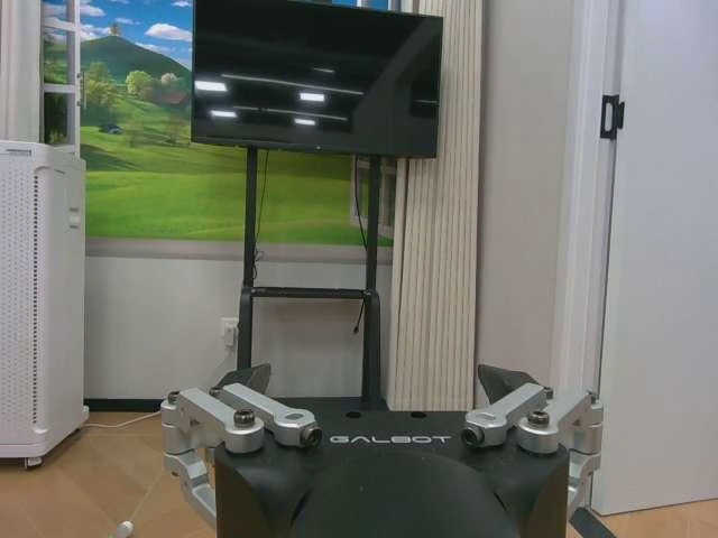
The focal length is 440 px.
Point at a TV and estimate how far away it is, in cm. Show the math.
Pixel: (315, 75)
Opposite edges: (193, 70), (438, 84)
Apparent size = √((438 − 193)² + (84 − 70)²) = 245 px
Real size ≈ 94.1 cm
Distance from the camera = focal length × real size / apparent size = 440 × 94.1 / 245 = 169.0 cm
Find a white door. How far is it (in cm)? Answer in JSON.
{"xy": [662, 258], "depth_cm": 131.6}
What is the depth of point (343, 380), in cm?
204.4
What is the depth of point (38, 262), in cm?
137.7
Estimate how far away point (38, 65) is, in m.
1.739
